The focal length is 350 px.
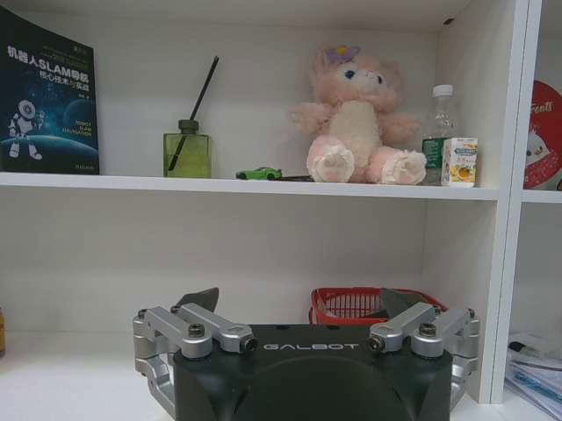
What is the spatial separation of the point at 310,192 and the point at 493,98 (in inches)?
12.90

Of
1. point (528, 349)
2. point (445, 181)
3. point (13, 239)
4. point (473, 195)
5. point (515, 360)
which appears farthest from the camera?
point (13, 239)

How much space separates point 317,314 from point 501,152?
15.70 inches

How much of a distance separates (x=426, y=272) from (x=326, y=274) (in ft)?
0.71

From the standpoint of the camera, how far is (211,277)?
29.84 inches

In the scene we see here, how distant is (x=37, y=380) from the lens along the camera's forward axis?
1.898 feet

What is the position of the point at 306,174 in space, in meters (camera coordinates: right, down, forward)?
(0.051, -0.089, 0.740)

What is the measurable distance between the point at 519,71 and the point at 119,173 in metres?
0.72

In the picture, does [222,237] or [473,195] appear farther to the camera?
[222,237]

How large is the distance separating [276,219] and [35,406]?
50.9 cm

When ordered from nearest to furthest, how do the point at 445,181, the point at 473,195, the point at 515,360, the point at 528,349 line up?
the point at 473,195, the point at 445,181, the point at 515,360, the point at 528,349

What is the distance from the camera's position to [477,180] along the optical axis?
1.867ft

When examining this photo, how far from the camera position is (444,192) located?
1.683 feet

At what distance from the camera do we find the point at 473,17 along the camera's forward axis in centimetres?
59.7

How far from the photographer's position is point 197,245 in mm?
750

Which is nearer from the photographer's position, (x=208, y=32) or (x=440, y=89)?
(x=440, y=89)

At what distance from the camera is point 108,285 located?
0.75 m

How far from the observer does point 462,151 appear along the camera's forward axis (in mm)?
550

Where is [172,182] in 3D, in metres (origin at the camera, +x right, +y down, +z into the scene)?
(-0.128, -0.039, 0.403)

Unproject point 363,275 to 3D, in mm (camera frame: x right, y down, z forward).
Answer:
(180, 134, 770)

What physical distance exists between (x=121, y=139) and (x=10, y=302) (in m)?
0.44

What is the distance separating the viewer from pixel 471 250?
0.58 meters

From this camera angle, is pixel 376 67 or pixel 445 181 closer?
pixel 445 181
